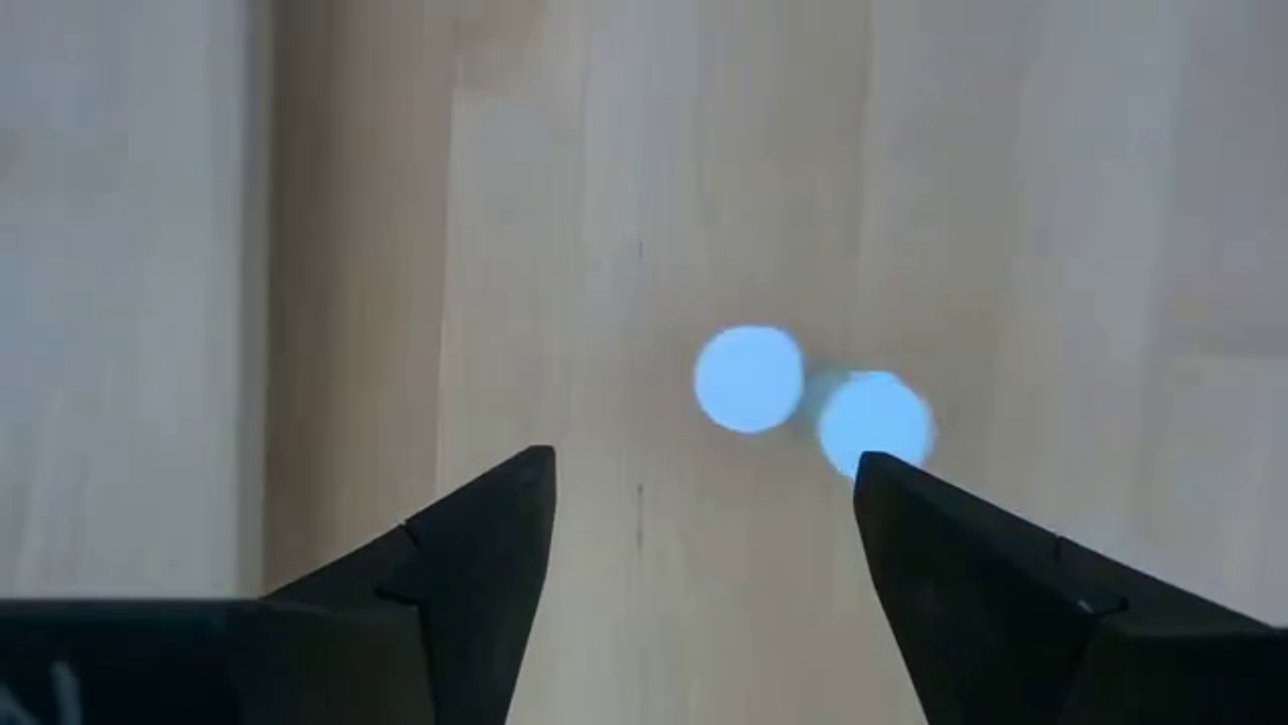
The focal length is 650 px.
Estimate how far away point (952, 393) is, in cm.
21.7
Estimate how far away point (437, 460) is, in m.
0.233
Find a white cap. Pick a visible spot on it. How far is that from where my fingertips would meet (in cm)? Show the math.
Where the fingertips would meet: at (710, 482), depth ≈ 11.0 cm
White cap: at (749, 371), depth ≈ 16.0 cm
Ahead = object depth − fingertip depth = 16.0 − 11.0 = 5.0 cm
Right of the fingertips ≈ 1.4 cm
Down from the fingertips ≈ -1.8 cm
Straight-line distance = √(ahead² + right² + down²) = √(5.0² + 1.4² + (-1.8)²) = 5.5 cm
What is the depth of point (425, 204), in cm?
22.7
